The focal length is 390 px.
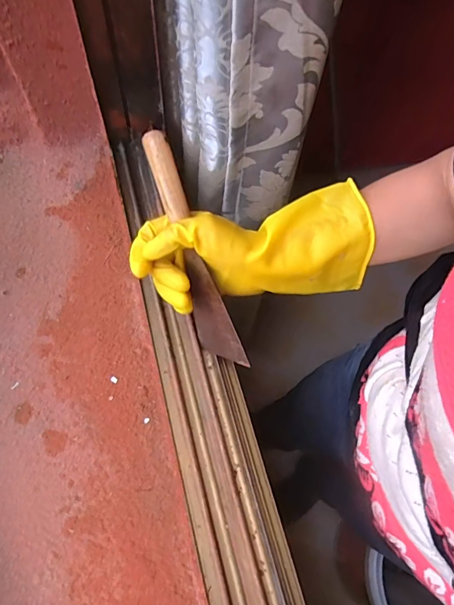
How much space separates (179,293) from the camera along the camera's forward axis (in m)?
0.352

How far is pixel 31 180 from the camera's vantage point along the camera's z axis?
533 millimetres

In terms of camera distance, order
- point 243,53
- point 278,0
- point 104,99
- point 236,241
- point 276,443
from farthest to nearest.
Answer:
point 276,443 → point 104,99 → point 243,53 → point 278,0 → point 236,241

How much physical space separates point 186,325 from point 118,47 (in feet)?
1.068

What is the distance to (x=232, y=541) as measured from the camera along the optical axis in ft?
1.160

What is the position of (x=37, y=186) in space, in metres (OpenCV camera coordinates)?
(-0.257, -0.157, 0.530)

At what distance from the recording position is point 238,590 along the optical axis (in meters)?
0.340

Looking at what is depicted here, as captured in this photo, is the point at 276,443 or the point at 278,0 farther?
the point at 276,443

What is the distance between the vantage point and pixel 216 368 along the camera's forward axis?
41.1 centimetres

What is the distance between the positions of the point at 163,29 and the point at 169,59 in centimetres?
3.4

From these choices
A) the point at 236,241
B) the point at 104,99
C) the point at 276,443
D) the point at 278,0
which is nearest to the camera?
the point at 236,241

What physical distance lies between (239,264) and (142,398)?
185 mm

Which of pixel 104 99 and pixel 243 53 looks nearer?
pixel 243 53

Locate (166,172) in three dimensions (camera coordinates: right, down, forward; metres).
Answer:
(-0.051, -0.110, 0.331)

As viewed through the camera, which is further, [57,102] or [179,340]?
[57,102]

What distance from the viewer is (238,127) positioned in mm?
494

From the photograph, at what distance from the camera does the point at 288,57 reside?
1.399 feet

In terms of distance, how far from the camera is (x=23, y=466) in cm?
38.5

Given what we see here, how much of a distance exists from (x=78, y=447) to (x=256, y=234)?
0.909ft

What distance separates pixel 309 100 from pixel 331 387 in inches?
15.20

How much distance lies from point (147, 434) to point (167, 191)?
24.3 centimetres

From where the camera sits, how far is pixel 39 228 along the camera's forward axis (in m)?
0.502

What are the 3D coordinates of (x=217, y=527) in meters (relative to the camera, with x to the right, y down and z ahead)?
(-0.009, 0.208, 0.361)
